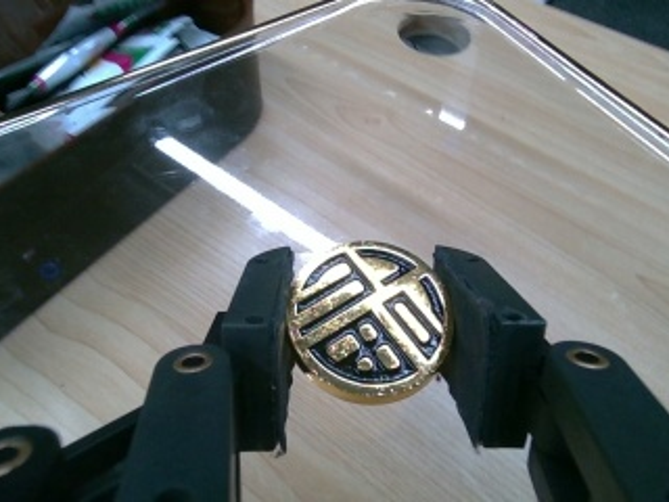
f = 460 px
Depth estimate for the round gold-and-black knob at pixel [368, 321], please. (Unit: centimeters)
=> 9
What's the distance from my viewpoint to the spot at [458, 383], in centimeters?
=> 8
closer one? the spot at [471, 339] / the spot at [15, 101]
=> spot at [471, 339]
